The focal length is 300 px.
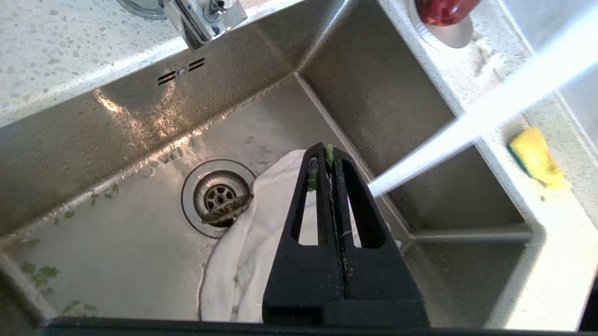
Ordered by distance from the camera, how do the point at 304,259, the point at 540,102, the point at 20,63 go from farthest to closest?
1. the point at 540,102
2. the point at 20,63
3. the point at 304,259

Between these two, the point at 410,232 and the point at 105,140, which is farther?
the point at 410,232

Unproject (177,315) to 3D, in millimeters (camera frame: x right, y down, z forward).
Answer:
(-176, 210, 425)

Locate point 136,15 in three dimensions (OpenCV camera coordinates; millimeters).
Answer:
(-129, -121, 235)

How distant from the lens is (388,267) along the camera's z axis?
3.13 inches

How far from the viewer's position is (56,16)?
0.691 ft

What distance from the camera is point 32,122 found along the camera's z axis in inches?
8.53

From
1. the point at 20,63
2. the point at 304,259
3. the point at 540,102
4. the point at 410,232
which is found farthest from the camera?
the point at 410,232

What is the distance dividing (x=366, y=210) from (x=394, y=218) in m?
0.54

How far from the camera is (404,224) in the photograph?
605mm

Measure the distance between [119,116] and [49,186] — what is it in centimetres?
12.7

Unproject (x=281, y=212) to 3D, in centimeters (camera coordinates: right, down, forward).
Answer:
(-3.4, 7.6, 52.0)

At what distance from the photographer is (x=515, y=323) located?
337 millimetres

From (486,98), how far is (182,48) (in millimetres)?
397

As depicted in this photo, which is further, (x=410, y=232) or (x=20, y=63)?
(x=410, y=232)

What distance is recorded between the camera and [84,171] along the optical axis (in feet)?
1.14

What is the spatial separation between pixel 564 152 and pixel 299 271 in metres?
0.54

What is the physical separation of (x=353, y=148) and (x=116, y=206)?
42.7cm

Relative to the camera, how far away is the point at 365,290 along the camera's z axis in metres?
0.07

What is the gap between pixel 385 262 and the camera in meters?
0.08

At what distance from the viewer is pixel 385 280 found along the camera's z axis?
0.07 m

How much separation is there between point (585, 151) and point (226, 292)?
0.57 m

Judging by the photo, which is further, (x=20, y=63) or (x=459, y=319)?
(x=459, y=319)
